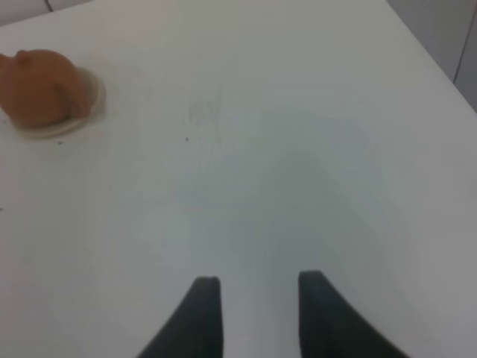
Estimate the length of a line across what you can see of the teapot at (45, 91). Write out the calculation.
Physical size: about 8.4 cm
Edges: (45, 49), (45, 127)
Size in pixels = 127 - 49 = 78 px
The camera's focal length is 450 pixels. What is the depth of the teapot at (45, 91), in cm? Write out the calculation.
Depth = focal length * physical size / size in pixels = 450 * 8.4 / 78 = 48.5 cm
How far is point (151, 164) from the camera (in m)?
0.467
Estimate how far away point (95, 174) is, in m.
0.470
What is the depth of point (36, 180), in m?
0.480
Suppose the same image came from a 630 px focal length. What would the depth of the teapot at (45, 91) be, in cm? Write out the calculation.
Depth = focal length * physical size / size in pixels = 630 * 8.4 / 78 = 67.8 cm
